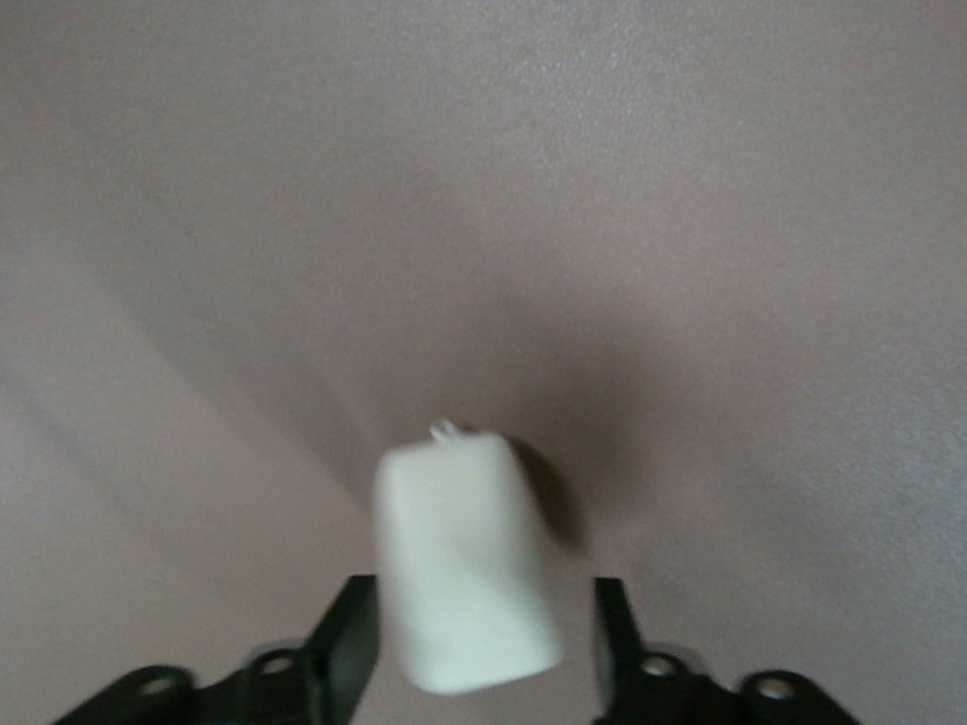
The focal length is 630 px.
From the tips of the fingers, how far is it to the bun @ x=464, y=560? 1.0 in
